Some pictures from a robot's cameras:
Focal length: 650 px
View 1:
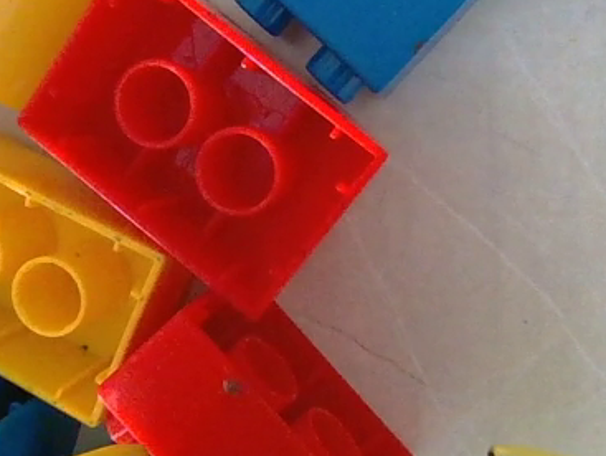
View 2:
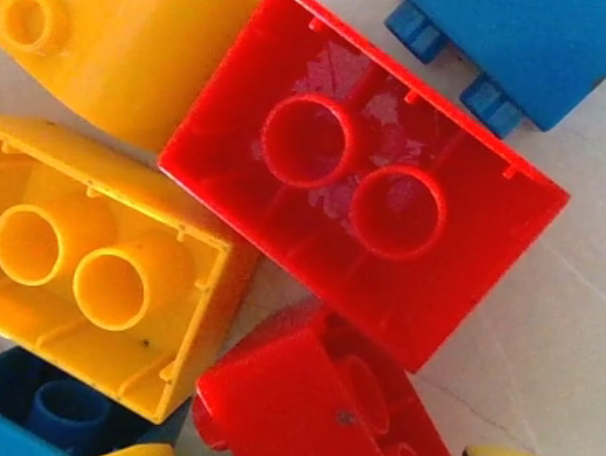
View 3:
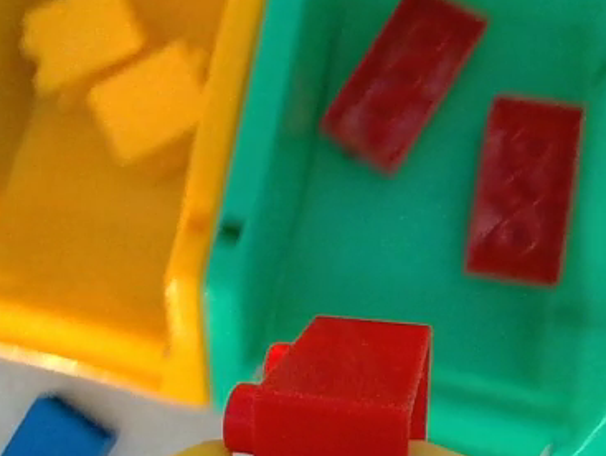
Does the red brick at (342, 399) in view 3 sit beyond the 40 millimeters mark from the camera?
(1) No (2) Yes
2

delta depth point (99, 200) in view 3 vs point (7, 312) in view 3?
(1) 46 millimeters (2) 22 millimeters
1

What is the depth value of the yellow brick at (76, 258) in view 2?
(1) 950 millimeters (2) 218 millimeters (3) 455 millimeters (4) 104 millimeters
4

